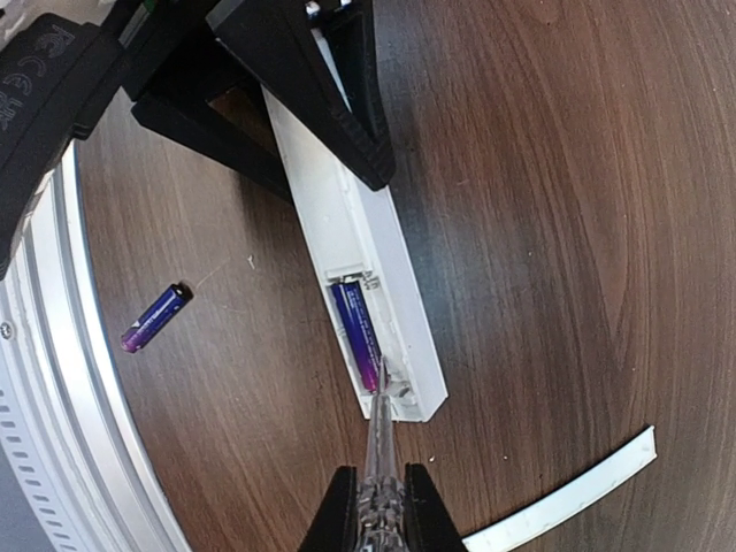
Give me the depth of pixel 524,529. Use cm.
Around 19.3 centimetres.
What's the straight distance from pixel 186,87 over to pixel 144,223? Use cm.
Around 8.3 centimetres.
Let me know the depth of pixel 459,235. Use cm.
Around 17.8 centimetres.
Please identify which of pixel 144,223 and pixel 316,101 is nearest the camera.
Pixel 316,101.
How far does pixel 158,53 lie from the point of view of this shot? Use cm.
Around 8.9 centimetres.
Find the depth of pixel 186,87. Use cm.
Around 11.1 centimetres.
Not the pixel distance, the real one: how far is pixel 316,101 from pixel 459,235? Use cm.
Around 10.1 centimetres.
